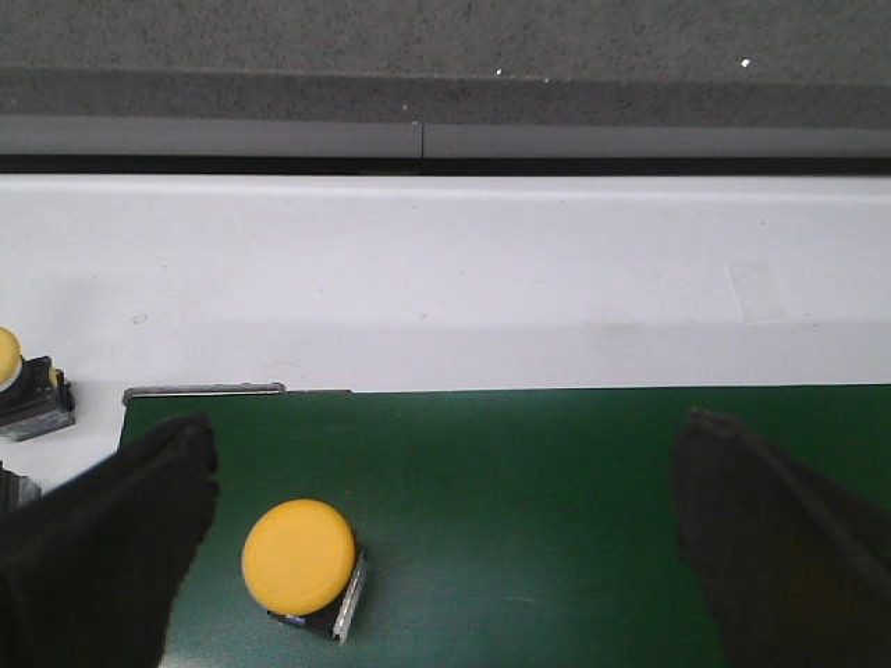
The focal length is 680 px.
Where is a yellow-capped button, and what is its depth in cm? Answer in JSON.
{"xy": [300, 558], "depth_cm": 25.2}
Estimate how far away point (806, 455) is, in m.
0.34
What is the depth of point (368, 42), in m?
0.43
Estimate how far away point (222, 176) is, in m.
0.50
